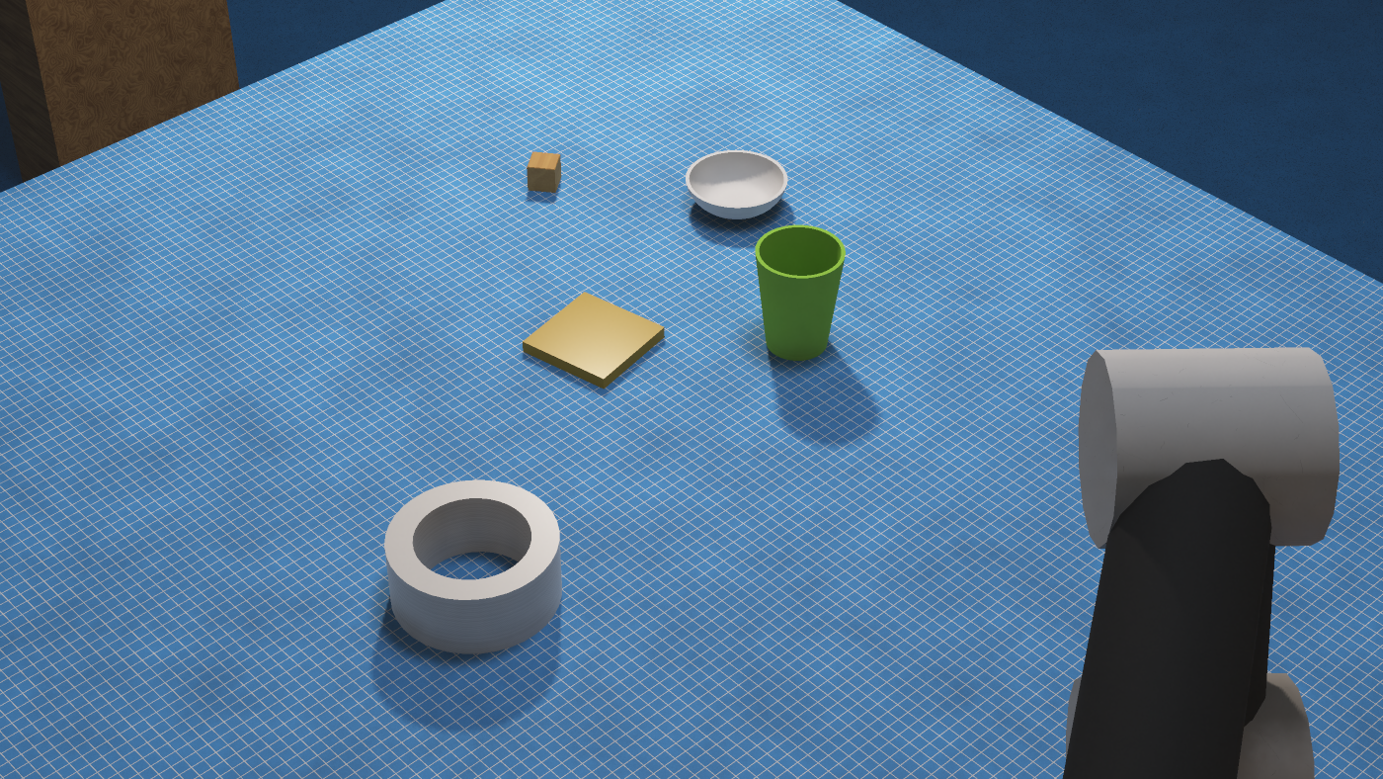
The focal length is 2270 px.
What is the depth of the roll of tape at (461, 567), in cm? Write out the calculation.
Physical size: about 10.8 cm
Endpoints: (387, 571), (560, 563)
Apparent size = sqrt((560 - 387)^2 + (571 - 563)^2) = 173 px
Depth = focal length * physical size / apparent size = 2270 * 10.8 / 173 = 141.7 cm
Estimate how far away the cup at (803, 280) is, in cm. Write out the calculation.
Physical size: about 9.7 cm
Endpoints: (797, 225), (812, 358)
Apparent size = sqrt((812 - 797)^2 + (358 - 225)^2) = 134 px
Depth = focal length * physical size / apparent size = 2270 * 9.7 / 134 = 164.3 cm
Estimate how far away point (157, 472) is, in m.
1.571
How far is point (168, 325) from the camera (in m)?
1.698
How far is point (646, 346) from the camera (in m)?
1.671
